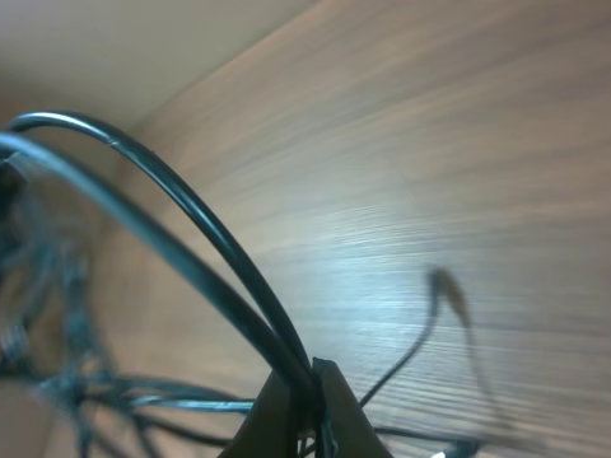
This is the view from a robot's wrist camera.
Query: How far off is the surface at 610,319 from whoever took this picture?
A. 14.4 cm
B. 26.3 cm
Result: B
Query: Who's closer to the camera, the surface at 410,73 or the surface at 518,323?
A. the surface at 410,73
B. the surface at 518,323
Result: B
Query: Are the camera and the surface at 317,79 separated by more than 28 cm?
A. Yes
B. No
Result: A
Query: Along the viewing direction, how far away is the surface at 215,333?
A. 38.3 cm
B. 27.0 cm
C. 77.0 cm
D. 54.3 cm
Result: D
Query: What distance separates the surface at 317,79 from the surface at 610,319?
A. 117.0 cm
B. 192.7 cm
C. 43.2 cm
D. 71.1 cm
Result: C
